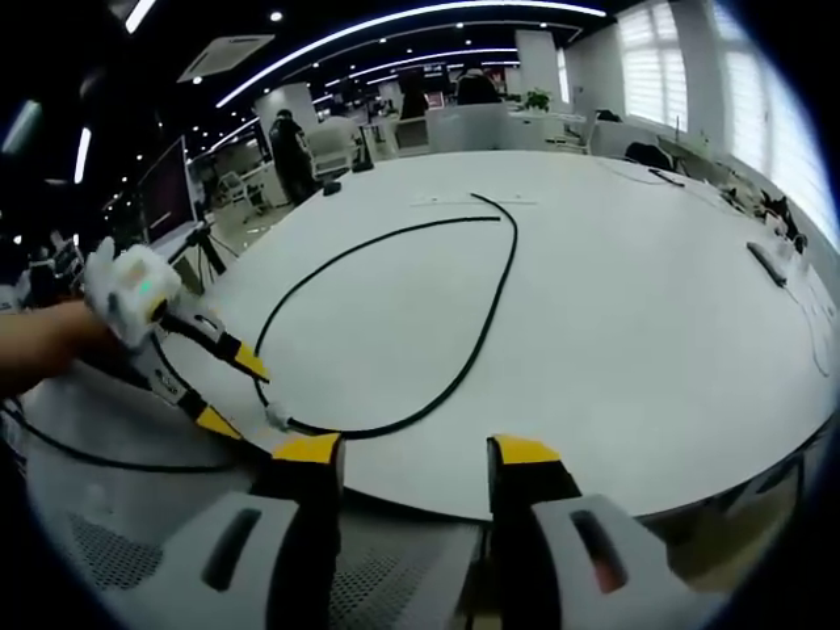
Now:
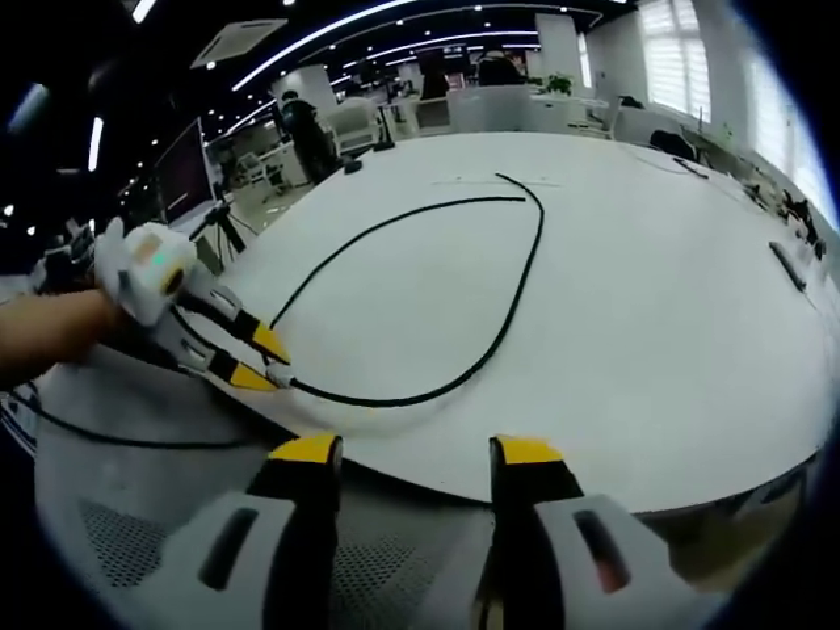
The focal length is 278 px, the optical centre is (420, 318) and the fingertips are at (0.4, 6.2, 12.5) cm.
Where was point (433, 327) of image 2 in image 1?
[411, 347]
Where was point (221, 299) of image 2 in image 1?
[204, 322]
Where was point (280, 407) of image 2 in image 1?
[261, 429]
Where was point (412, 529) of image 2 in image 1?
[393, 548]
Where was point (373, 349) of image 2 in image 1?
[351, 371]
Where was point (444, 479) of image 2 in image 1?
[423, 497]
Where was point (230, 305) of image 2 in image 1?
[213, 327]
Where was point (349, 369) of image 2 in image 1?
[327, 390]
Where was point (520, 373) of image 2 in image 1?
[497, 385]
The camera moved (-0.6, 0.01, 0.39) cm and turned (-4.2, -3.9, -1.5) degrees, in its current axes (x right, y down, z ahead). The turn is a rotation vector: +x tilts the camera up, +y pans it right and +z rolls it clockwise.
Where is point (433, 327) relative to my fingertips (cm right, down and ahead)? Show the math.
Same point in image 1: (411, 347)
Lens distortion: small
Without the rotation = (411, 347) rotated by (4.2, 3.9, 1.5) degrees = (429, 327)
Shift in x = 429 - 433 = -4 px, too small to triangulate
Depth: about 30.0 cm
Right of the camera = (x - centre x) * depth / focal length = (433 - 420) * 30.0 / 278 = 1.4 cm
Down from the camera = (y - centre y) * depth / focal length = (327 - 318) * 30.0 / 278 = 1.0 cm
From the fingertips = (right, down, depth) - fingertips = (1.4, 1.0, 30.0) - (0.4, 6.2, 12.5) = (1.0, -5.2, 17.5) cm
If I closed now, would that point be between the fingertips? no
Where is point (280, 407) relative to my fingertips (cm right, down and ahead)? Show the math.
Same point in image 1: (261, 429)
Lens distortion: too large to triangulate
Depth: about 26.9 cm
Right of the camera: about -15.6 cm
Down from the camera: about 9.9 cm
From the fingertips = (right, down, depth) - fingertips = (-15.6, 9.9, 26.9) - (0.4, 6.2, 12.5) = (-16.0, 3.7, 14.4) cm
If I closed now, would that point be between the fingertips? no
